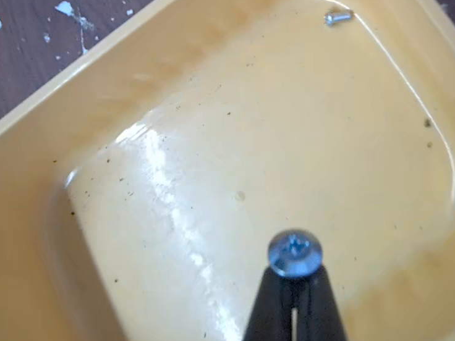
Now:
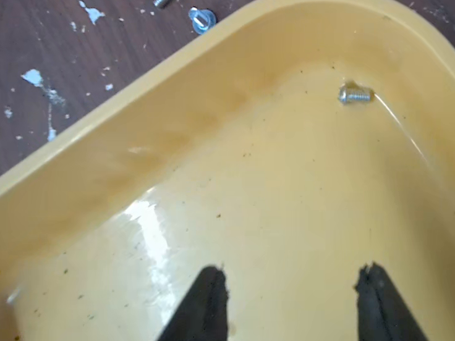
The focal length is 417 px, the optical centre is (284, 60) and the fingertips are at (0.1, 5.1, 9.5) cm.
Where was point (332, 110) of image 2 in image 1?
[319, 28]
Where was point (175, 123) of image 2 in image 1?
[188, 37]
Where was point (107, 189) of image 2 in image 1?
[137, 94]
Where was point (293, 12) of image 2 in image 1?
out of view
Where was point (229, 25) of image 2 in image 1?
out of view
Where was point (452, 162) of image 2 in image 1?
[414, 62]
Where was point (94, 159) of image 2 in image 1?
[124, 67]
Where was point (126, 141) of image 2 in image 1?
[149, 52]
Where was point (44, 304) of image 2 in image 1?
[92, 186]
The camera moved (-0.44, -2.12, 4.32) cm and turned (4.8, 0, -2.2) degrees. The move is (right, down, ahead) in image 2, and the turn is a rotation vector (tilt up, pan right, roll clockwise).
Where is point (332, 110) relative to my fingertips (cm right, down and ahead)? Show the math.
Match in image 1: (319, 28)
Lens distortion: small, but non-square pixels can throw off triangulation
Depth by eye ~ 18.6 cm
Right of the camera = (x - centre x) * depth / focal length = (332 - 284) * 18.6 / 417 = 2.1 cm
Down from the camera = (y - centre y) * depth / focal length = (110 - 60) * 18.6 / 417 = 2.2 cm
From the fingertips = (right, down, depth) - fingertips = (2.1, 2.2, 18.6) - (0.1, 5.1, 9.5) = (2.0, -2.9, 9.1) cm
Is that point where the fingertips would close? no
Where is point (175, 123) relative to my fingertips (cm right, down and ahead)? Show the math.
Match in image 1: (188, 37)
Lens distortion: small, but non-square pixels can throw off triangulation
Depth by eye ~ 16.7 cm
Right of the camera = (x - centre x) * depth / focal length = (175 - 284) * 16.7 / 417 = -4.4 cm
Down from the camera = (y - centre y) * depth / focal length = (123 - 60) * 16.7 / 417 = 2.5 cm
From the fingertips = (right, down, depth) - fingertips = (-4.4, 2.5, 16.7) - (0.1, 5.1, 9.5) = (-4.5, -2.6, 7.2) cm
Is that point where the fingertips would close? no
